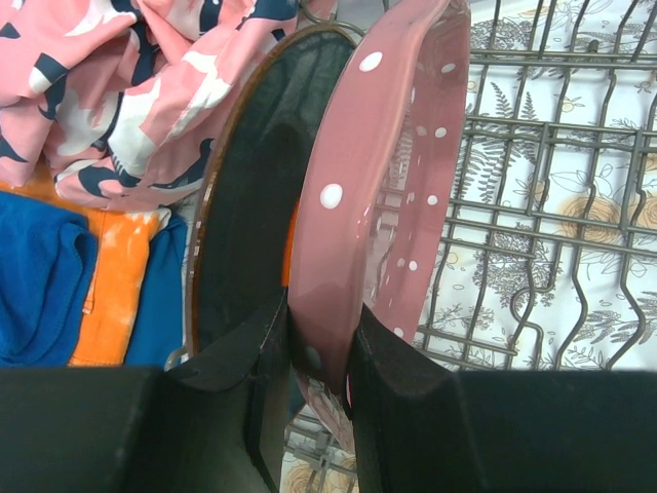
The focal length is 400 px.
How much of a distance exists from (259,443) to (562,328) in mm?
266

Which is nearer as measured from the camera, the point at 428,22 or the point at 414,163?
the point at 428,22

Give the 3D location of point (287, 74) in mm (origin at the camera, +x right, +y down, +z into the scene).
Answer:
(-13, -68, 155)

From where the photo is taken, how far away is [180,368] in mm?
79

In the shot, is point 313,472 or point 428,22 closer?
point 428,22

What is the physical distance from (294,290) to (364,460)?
1.92 inches

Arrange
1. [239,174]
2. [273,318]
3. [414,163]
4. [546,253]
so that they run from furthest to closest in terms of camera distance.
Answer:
1. [546,253]
2. [414,163]
3. [239,174]
4. [273,318]

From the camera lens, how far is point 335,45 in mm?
187

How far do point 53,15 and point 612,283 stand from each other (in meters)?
0.40

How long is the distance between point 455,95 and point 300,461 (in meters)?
0.28

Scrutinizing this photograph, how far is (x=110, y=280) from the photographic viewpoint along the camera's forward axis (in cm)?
33.3

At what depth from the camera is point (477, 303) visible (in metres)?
0.29

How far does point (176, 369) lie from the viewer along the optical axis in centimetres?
7.8

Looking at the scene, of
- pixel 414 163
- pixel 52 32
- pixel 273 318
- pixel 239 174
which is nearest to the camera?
pixel 273 318

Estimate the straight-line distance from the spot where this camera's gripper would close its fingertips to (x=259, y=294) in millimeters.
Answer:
35

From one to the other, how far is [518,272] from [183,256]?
0.28m

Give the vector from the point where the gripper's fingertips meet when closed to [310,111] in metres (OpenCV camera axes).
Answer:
(-0.003, -0.080, 0.030)

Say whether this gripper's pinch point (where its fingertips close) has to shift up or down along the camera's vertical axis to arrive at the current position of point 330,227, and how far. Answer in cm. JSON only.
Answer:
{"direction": "up", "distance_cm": 2.4}

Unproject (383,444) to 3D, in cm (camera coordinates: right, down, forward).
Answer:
(1.0, 3.0, 6.2)

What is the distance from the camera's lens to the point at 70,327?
0.33 metres

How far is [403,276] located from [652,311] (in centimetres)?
16.9

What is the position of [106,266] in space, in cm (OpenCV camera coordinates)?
(-17.9, 1.4, 33.3)

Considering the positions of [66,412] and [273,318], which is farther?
[273,318]

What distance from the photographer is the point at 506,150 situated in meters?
0.30

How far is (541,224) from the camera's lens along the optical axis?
0.29 metres

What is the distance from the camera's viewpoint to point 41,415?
32 mm

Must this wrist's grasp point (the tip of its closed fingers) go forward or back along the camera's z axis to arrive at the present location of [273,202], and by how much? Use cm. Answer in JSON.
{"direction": "forward", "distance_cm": 1.9}
